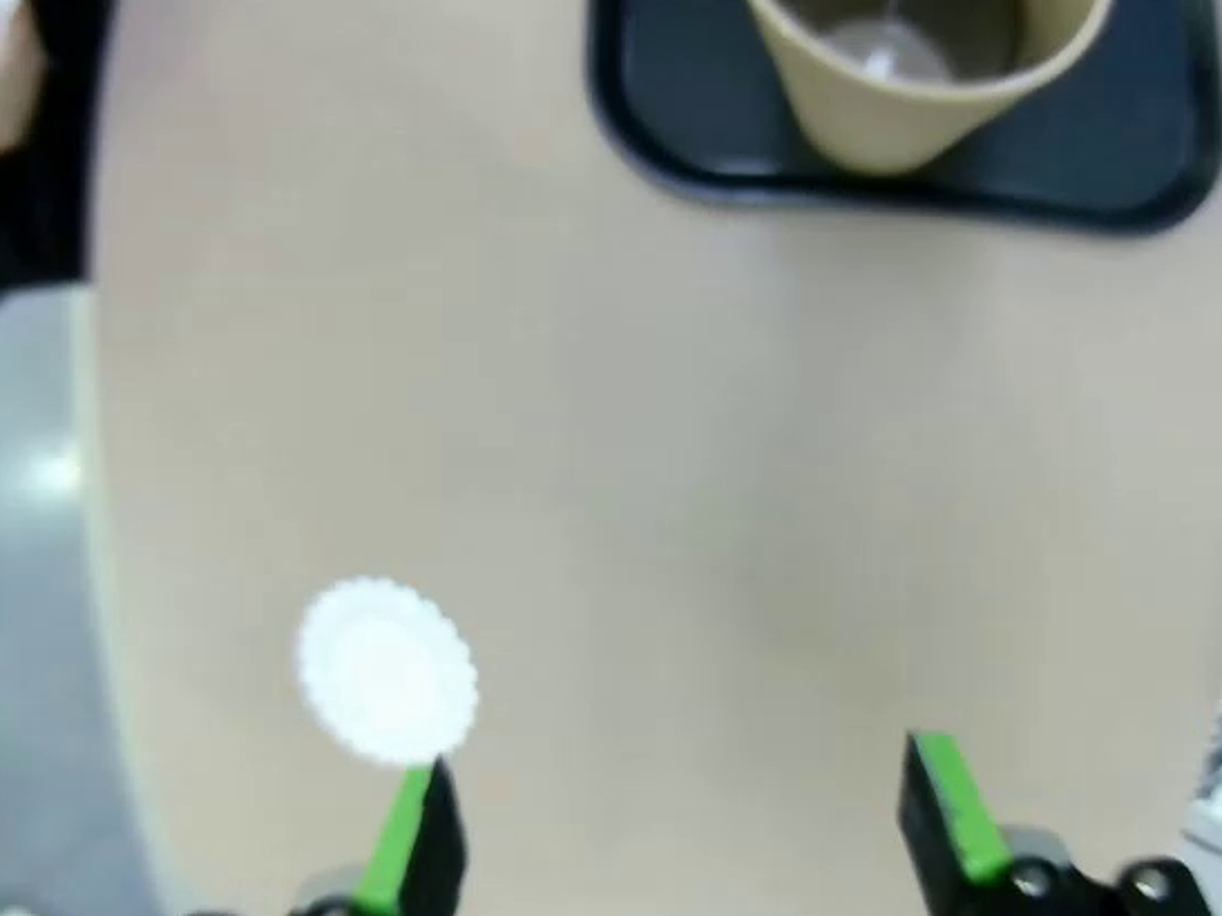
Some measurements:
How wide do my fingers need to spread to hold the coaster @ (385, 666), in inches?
4.1 inches.
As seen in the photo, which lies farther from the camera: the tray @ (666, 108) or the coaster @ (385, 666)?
The coaster.
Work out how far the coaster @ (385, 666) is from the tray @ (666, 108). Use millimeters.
290 millimeters.
